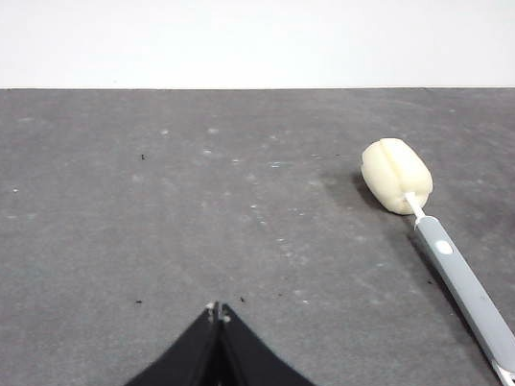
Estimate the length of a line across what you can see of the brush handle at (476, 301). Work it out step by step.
Physical size ~ 1.9 cm
Opposite edges: (462, 310), (487, 296)
Size in the image = sqrt((487 - 462)**2 + (310 - 296)**2) = 29 px
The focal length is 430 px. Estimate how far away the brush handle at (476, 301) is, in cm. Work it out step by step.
Distance = focal length * physical size / size in the image = 430 * 1.9 / 29 = 28.2 cm
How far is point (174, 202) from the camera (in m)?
0.42
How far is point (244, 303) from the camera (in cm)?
30.6
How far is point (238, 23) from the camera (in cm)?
69.9
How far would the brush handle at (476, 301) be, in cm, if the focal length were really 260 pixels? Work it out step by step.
Distance = focal length * physical size / size in the image = 260 * 1.9 / 29 = 17.0 cm
